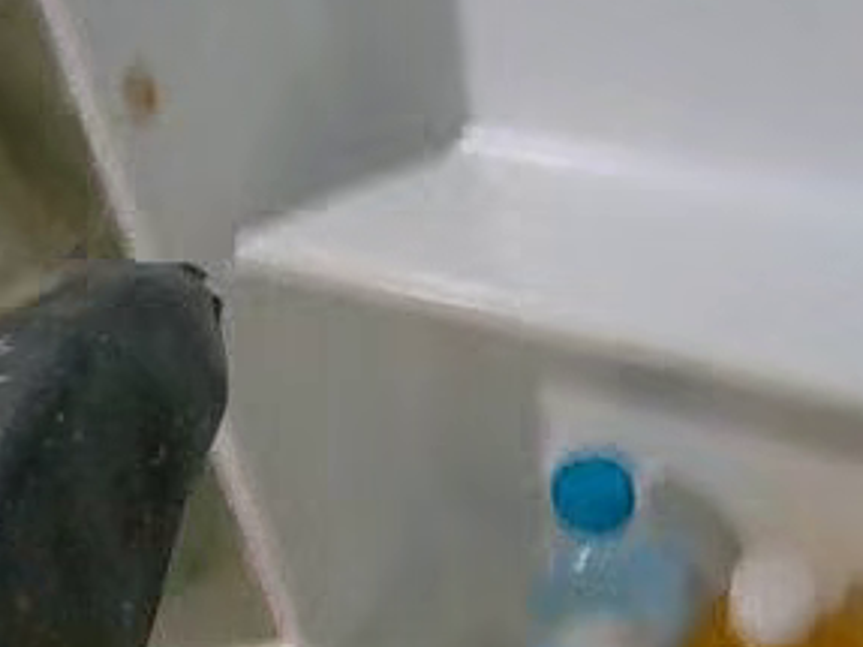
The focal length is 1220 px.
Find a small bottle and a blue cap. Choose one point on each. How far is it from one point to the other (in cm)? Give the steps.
Small bottle: at (611, 591), depth ≈ 42.6 cm
Blue cap: at (590, 482), depth ≈ 41.8 cm
Offset in the image plane ≈ 4.0 cm
Depth offset = 42.6 - 41.8 = 0.8 cm
Total distance = √(offset in the image plane² + depth offset²) = √(4.0² + 0.8²) = 4.1 cm
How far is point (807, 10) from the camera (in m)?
0.305
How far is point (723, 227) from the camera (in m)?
0.324
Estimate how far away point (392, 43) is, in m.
0.358
